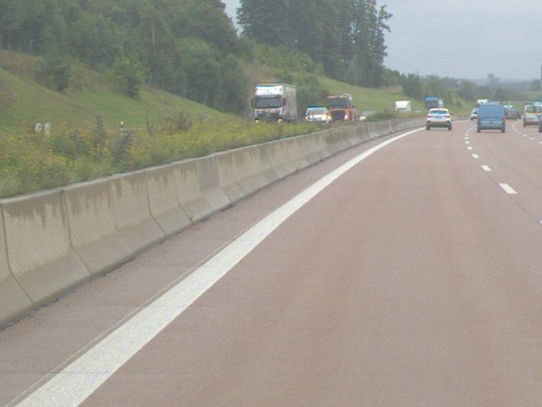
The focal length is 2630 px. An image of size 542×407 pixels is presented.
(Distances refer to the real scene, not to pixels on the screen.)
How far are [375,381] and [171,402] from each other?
1474 millimetres

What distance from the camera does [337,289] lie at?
21832mm

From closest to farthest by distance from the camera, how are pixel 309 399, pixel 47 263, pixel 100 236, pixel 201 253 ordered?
pixel 309 399 < pixel 47 263 < pixel 100 236 < pixel 201 253

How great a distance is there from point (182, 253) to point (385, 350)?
34.1 ft

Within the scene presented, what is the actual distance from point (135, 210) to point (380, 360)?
33.6 feet

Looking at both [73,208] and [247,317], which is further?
[73,208]

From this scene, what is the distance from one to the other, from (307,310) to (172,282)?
3.32 m

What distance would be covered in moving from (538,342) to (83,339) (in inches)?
116

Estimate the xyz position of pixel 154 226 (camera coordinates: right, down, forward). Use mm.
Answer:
(-1196, 241, 27224)

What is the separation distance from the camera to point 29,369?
15.2 m

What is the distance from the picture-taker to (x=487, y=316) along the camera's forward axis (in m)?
19.0

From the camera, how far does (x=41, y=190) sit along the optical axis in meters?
20.7

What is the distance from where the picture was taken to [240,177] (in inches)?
1594

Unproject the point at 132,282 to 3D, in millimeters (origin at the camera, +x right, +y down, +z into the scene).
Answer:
(-1186, 664, 22589)

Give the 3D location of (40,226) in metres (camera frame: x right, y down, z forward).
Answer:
(-1.73, 0.18, 19.84)

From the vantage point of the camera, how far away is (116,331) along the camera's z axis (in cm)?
1778

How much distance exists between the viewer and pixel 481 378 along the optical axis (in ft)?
48.7

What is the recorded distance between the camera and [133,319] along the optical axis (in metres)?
18.7

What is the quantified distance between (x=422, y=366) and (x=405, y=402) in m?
1.81

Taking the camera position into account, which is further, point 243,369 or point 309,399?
point 243,369

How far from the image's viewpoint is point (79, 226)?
21.9m

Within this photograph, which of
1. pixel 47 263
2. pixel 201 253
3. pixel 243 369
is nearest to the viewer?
pixel 243 369

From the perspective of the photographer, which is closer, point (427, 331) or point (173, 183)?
point (427, 331)
